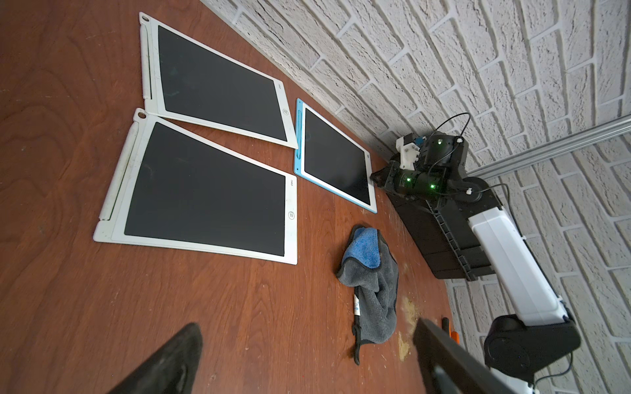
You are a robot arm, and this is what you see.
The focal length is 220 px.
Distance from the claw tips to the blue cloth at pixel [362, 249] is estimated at 14.6 inches.
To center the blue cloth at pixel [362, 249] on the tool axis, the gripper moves 4.2 inches to the right and 7.6 inches down.
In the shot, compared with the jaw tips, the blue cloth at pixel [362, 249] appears higher.
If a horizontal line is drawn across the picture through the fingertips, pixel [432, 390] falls below it.
